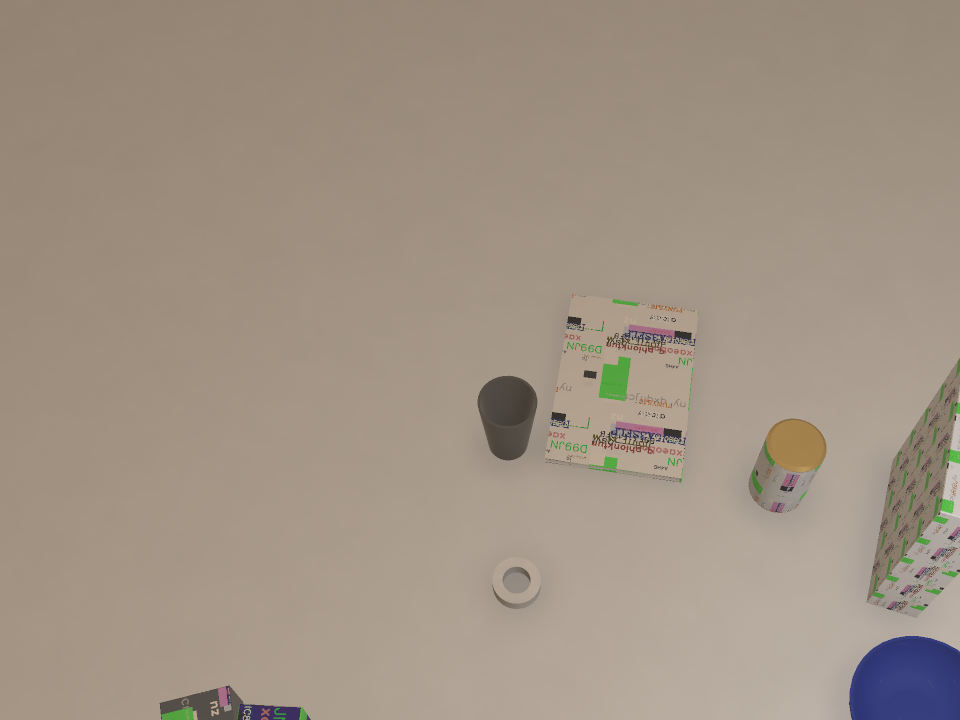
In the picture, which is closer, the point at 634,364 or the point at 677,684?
the point at 677,684

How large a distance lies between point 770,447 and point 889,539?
0.548ft

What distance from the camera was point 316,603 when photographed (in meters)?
1.31

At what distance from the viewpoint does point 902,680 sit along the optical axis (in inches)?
48.91

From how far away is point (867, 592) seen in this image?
129.8 centimetres

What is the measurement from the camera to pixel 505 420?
140.5cm

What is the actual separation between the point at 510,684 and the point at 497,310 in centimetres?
49.1

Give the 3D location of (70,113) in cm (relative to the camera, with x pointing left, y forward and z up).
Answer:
(61.3, 170.7, 36.9)

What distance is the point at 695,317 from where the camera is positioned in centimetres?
147.9

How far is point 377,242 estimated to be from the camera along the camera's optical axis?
1.57m

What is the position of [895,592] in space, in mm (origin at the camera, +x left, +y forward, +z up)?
(-453, 1244, -253)

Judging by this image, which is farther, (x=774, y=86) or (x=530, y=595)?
(x=774, y=86)

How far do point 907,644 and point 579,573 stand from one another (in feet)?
1.19

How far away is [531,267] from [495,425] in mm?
315

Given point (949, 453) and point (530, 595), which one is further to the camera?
point (530, 595)

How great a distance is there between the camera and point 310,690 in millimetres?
1261

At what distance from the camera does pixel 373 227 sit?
1.58 meters
